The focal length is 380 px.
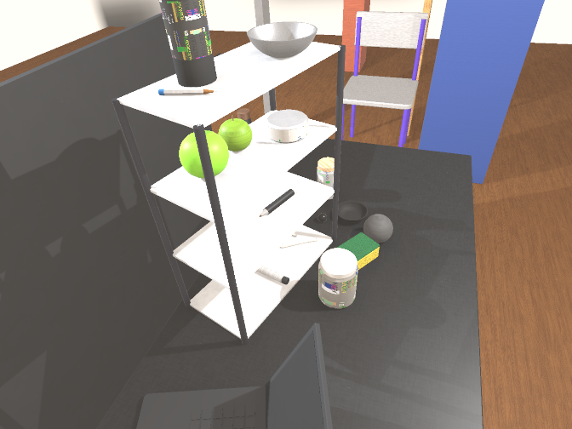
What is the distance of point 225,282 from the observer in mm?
692

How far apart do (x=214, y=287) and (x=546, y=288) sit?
1.585 metres

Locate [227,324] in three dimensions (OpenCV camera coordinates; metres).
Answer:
(-0.123, 0.234, 0.809)

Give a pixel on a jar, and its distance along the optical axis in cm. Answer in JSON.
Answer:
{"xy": [337, 277], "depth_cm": 76.6}

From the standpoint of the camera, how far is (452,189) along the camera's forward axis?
113.6 centimetres

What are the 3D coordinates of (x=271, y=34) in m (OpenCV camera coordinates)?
(-0.026, -0.329, 0.697)

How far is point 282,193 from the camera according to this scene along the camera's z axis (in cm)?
88.8

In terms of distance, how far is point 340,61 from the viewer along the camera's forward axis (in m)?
0.699

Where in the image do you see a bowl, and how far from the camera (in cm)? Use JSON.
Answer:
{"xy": [282, 34], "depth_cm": 70.0}

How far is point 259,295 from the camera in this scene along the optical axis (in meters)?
0.863

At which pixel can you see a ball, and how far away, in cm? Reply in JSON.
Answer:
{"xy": [378, 228], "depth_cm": 93.3}

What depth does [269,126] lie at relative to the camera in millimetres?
739

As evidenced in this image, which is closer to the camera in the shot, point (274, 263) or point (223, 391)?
point (223, 391)

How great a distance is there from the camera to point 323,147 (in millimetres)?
1361

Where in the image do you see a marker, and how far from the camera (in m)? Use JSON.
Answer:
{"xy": [273, 275], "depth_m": 0.887}

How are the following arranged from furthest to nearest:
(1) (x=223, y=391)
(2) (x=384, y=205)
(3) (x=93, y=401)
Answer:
1. (3) (x=93, y=401)
2. (2) (x=384, y=205)
3. (1) (x=223, y=391)

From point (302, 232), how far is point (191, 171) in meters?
0.448

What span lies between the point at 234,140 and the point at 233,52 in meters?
0.160

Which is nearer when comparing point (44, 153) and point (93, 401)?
point (44, 153)

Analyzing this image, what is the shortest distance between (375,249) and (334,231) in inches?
4.45

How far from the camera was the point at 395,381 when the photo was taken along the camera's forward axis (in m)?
0.702
